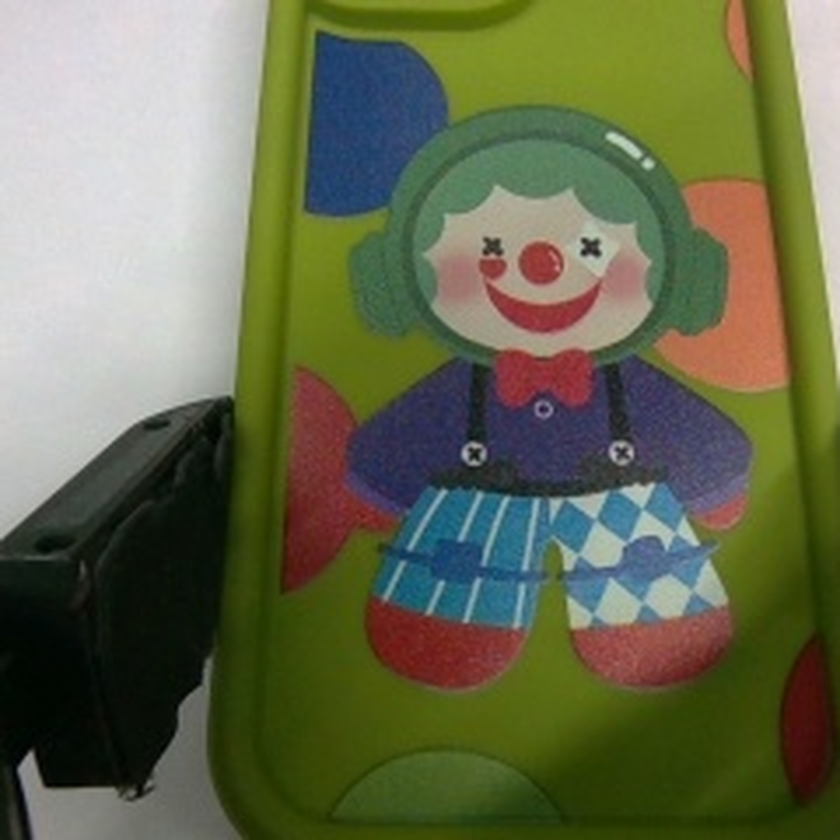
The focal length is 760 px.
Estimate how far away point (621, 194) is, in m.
0.09
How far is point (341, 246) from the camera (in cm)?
9.2
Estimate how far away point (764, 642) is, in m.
0.08
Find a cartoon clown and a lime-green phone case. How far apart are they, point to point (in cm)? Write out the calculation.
Cartoon clown: pixel (540, 257), depth ~ 9.0 cm
Lime-green phone case: pixel (540, 652), depth ~ 7.9 cm
Difference across the image ~ 4.4 cm
Depth difference = 9.0 - 7.9 = 1.1 cm
Total distance = sqrt(difference across the image**2 + depth difference**2) = sqrt(4.4**2 + 1.1**2) = 4.5 cm
